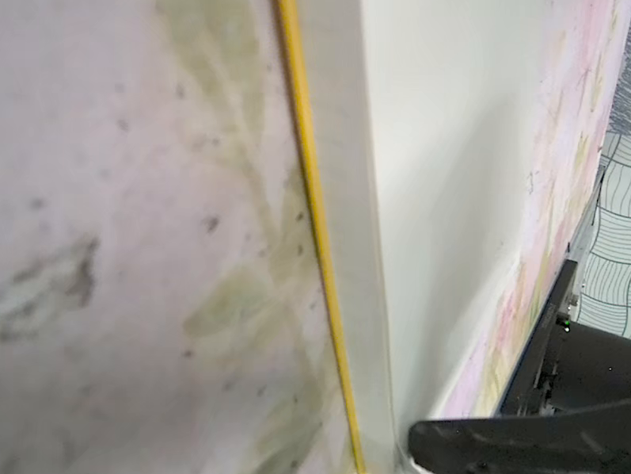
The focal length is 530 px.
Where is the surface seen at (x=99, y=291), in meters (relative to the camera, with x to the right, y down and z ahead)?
(-0.022, 0.005, 0.055)

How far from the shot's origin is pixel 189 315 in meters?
0.067

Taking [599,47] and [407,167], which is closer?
[407,167]

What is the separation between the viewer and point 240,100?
0.211 ft

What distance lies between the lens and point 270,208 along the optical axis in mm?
75

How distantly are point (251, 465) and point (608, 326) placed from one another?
2.434 ft

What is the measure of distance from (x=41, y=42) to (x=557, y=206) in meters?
0.349

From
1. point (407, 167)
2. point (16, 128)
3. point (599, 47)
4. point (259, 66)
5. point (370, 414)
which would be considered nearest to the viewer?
point (16, 128)

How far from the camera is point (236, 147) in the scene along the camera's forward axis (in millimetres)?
66

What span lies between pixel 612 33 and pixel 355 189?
0.395 metres

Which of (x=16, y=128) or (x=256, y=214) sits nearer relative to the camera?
(x=16, y=128)

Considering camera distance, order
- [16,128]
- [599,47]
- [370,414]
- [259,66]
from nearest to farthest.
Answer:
[16,128] < [259,66] < [370,414] < [599,47]

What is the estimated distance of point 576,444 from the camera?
0.351 ft

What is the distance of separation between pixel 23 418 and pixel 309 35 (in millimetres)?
50

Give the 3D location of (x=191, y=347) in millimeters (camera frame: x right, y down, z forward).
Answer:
(-16, 13, 69)

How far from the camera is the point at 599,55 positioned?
34.6cm

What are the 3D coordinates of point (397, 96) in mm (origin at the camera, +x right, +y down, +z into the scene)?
(12, -19, 77)

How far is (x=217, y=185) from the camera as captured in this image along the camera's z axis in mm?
65

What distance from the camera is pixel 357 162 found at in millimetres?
77

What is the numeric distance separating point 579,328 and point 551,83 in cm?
22.1

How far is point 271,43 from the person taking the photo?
0.066m

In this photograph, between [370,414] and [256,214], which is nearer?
[256,214]

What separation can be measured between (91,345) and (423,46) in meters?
0.060
